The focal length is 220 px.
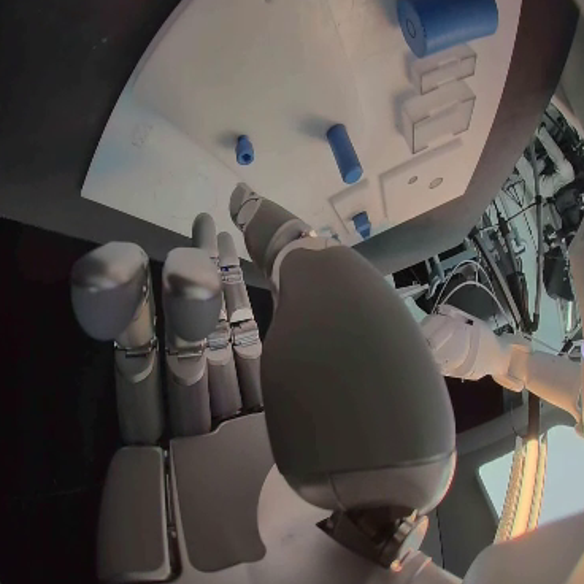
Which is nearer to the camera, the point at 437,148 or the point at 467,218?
the point at 437,148

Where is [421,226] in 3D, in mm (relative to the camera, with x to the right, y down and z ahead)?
(277, -110, 405)

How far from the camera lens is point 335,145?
14.5cm

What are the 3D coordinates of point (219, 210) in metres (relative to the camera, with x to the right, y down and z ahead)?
(-0.078, -0.071, 0.217)

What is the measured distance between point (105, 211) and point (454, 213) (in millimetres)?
597

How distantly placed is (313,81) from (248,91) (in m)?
0.042

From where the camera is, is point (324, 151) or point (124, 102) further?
point (324, 151)

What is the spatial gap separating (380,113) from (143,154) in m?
0.199

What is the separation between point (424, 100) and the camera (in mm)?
131

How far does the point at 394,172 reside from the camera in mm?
222

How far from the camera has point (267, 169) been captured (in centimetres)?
18.0

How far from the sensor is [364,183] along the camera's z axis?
23.5 centimetres

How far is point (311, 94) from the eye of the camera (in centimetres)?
12.2

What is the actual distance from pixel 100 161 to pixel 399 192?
0.333m

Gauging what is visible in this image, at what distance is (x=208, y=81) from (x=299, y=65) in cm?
5.4

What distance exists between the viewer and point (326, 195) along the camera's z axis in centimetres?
24.2

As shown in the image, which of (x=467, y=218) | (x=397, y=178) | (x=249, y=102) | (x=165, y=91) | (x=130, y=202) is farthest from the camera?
(x=467, y=218)

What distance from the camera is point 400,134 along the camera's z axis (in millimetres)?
175

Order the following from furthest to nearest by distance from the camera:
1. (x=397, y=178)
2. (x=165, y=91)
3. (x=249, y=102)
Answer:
(x=397, y=178) > (x=249, y=102) > (x=165, y=91)

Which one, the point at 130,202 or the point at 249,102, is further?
the point at 130,202

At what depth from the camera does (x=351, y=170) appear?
138mm

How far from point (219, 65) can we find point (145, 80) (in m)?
0.043

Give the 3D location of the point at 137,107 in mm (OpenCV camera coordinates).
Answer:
(-103, -101, 100)
